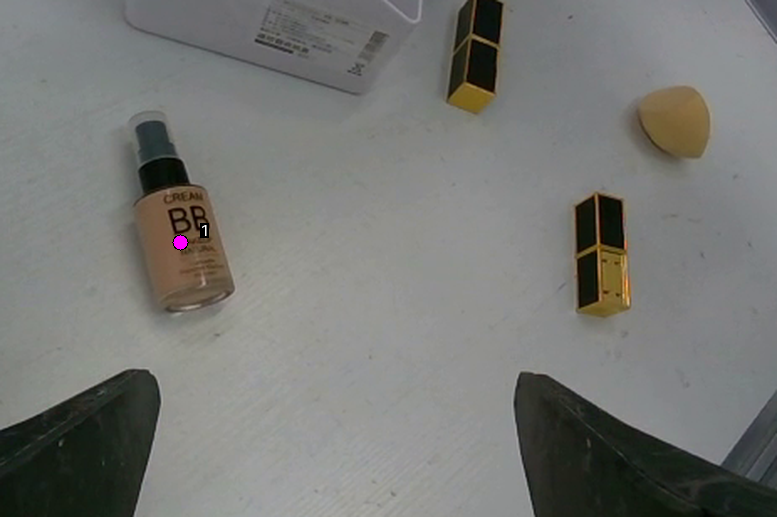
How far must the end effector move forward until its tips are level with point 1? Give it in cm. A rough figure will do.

About 13 cm

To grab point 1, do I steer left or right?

Left

